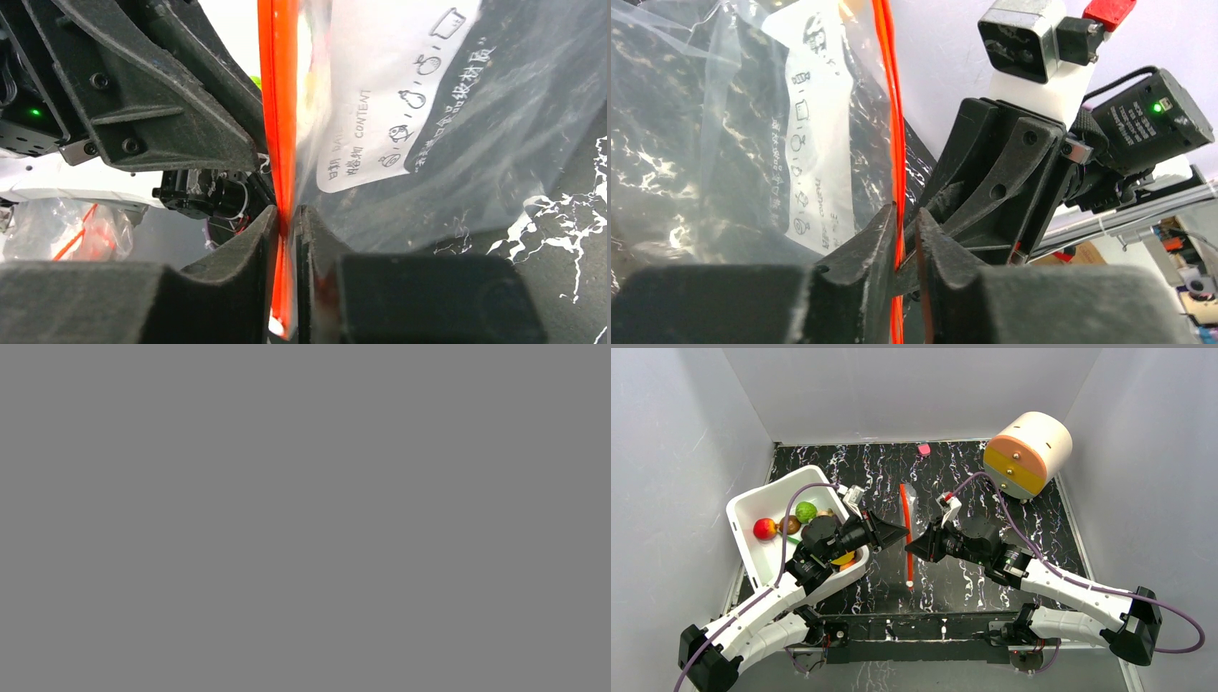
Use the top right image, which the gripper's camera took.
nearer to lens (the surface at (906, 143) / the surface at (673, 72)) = The surface at (673, 72).
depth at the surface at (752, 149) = 408 mm.
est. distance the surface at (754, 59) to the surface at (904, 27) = 347 mm.
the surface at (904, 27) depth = 689 mm.
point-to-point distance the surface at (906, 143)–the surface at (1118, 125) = 519 mm.
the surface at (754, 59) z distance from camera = 478 mm.
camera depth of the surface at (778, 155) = 434 mm.
